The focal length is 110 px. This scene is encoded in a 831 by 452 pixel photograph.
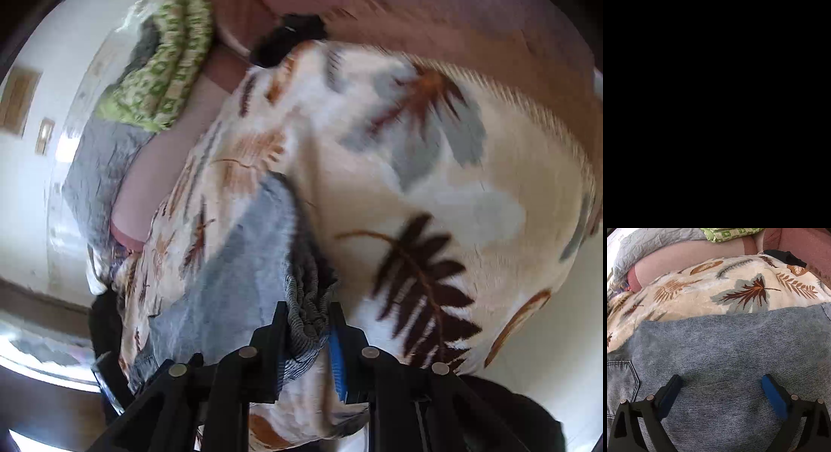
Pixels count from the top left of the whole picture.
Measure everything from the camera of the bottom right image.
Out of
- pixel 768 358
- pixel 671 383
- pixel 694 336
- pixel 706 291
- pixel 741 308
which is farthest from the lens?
pixel 706 291

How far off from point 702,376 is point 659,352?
0.073 meters

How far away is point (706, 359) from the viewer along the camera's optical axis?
11.2 cm

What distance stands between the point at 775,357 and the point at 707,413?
9.0cm

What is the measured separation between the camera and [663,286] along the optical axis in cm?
30.6

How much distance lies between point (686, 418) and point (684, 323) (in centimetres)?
12.3

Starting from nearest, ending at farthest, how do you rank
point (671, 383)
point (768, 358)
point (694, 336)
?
1. point (671, 383)
2. point (768, 358)
3. point (694, 336)

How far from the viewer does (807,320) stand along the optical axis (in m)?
0.122

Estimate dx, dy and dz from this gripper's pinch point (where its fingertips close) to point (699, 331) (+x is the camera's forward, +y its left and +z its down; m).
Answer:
(0.011, 0.027, -0.054)

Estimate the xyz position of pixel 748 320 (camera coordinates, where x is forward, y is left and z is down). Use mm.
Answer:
(138, -40, -27)

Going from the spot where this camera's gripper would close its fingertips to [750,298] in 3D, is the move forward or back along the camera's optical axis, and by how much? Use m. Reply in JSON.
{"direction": "forward", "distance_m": 0.057}

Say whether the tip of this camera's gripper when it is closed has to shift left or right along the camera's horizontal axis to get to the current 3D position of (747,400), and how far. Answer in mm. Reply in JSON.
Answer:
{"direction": "right", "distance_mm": 24}

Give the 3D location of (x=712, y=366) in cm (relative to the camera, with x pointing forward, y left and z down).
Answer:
(10.7, 0.7, 2.7)

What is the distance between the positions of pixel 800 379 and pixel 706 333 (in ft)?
0.409

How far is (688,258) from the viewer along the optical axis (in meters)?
0.412

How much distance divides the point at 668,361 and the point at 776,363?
12.5cm

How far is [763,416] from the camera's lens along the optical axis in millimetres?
70

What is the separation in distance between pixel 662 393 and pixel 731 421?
0.064 meters

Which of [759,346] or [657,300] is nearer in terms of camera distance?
[759,346]

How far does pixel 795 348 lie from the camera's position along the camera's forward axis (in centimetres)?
10.3

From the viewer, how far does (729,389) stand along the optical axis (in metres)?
0.091

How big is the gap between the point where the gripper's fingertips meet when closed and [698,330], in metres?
0.063

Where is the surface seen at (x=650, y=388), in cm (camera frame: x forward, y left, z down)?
(9.7, 8.3, 5.7)

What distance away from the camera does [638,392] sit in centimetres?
9.4

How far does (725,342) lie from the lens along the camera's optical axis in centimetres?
12.1

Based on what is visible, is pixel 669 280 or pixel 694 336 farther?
pixel 669 280
